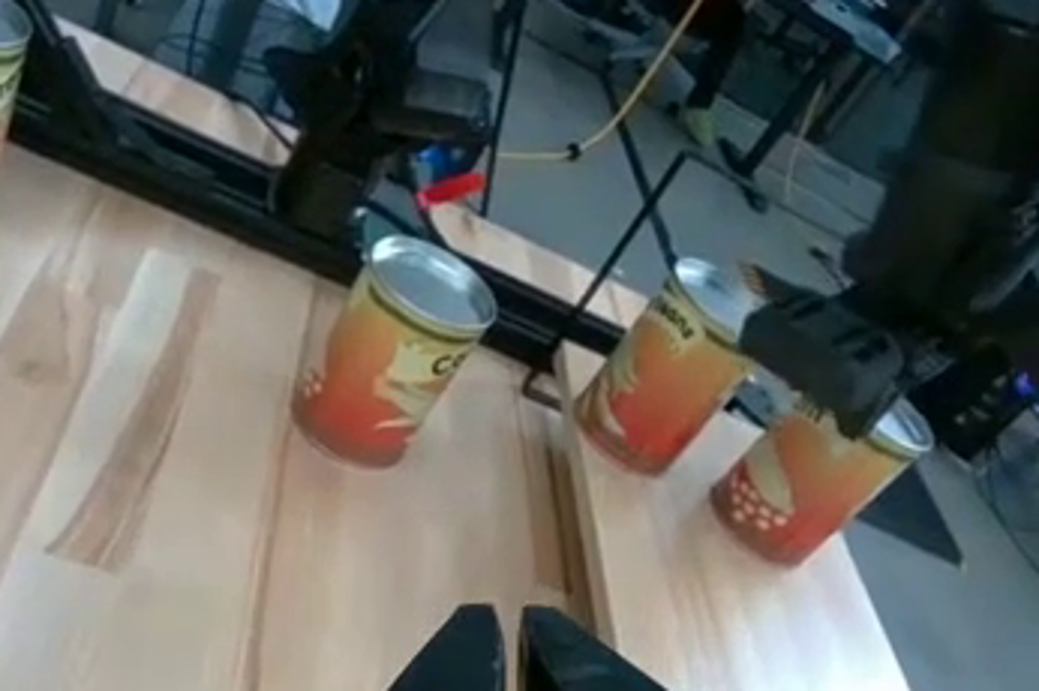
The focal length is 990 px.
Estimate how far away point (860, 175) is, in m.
4.766
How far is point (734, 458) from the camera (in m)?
0.616
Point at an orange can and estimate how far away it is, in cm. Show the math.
Position in the image: (671, 377)
Edges: (614, 454), (741, 279)
Size in pixels = √((741 − 614)² + (454 − 279)²) = 216 px
True size ≈ 11.3 cm
Distance = focal length × true size / size in pixels = 990 × 11.3 / 216 = 51.8 cm
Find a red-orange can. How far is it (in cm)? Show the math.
Position in the image: (812, 473)
Edges: (780, 422), (858, 509)
Size in pixels = √((858 − 780)² + (509 − 422)²) = 117 px
True size ≈ 6.5 cm
Distance = focal length × true size / size in pixels = 990 × 6.5 / 117 = 55.0 cm
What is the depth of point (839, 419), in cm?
41.7
